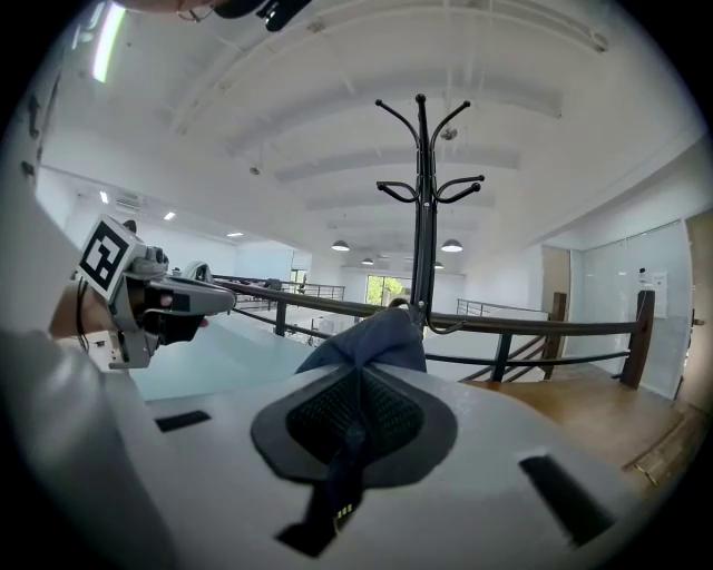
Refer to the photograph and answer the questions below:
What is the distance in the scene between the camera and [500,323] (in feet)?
2.475

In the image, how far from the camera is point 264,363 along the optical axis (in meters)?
0.723

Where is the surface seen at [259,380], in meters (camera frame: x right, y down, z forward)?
(-0.405, 0.398, 0.575)

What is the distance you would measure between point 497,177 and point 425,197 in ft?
13.614

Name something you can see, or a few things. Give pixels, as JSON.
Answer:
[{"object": "fabric", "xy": [368, 342]}]

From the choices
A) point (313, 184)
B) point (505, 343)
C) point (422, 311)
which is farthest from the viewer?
point (313, 184)

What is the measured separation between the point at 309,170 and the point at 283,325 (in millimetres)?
4022

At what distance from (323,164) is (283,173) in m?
1.141

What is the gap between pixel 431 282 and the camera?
415 mm

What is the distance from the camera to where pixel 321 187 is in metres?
4.308

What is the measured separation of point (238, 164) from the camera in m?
3.047

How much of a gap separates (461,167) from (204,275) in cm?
453.3

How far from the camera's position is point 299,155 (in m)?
3.086

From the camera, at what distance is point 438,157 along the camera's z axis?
2675mm

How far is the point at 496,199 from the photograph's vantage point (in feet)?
11.011

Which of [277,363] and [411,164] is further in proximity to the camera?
[411,164]

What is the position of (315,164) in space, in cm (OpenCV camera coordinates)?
(-98.7, -278.5, 340.2)

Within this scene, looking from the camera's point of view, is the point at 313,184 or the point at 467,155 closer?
the point at 467,155
